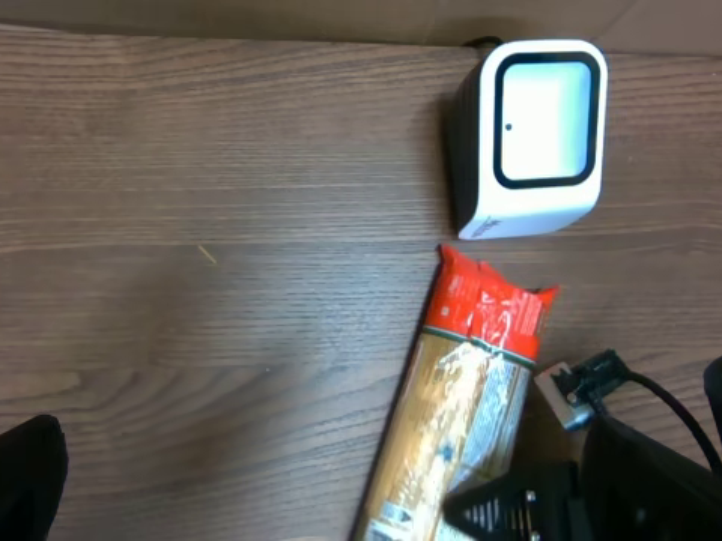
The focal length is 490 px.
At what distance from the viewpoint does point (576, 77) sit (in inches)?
13.01

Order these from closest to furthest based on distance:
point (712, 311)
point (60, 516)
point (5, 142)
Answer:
point (60, 516) → point (5, 142) → point (712, 311)

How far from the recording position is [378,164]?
1.269ft

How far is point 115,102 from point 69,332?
17.4 cm

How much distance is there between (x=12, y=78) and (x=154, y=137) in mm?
114

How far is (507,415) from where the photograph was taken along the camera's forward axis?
353 mm

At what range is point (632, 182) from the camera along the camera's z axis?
1.407ft

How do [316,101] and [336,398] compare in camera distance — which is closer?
[336,398]

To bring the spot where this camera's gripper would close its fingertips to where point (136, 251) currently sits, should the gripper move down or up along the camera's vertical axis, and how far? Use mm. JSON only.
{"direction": "up", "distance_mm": 48}

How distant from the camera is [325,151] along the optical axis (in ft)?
1.25

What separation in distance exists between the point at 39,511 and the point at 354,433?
28.9 cm

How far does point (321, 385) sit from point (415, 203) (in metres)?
0.16

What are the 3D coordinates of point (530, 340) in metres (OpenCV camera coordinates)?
(0.121, 0.051, 0.365)

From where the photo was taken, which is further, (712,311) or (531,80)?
(712,311)

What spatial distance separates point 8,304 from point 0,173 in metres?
0.10

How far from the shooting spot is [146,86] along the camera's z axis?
0.36m

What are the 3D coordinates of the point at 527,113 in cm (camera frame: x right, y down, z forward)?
(10.7, -10.2, 32.8)

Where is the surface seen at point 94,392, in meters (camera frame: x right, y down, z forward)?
(-0.186, 0.086, 0.323)

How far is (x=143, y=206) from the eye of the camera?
0.35m

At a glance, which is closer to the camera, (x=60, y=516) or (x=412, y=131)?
(x=60, y=516)

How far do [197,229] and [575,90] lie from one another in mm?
275

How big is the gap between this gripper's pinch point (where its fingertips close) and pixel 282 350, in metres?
0.26

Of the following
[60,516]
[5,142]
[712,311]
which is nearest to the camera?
[60,516]

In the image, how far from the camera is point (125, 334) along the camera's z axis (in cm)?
33.2

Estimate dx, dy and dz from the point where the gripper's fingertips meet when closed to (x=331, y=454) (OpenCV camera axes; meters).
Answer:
(-0.012, 0.098, 0.255)

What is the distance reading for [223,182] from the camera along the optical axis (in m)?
0.36

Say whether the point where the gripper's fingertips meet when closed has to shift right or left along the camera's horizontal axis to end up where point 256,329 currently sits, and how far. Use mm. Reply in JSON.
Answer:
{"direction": "left", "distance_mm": 67}
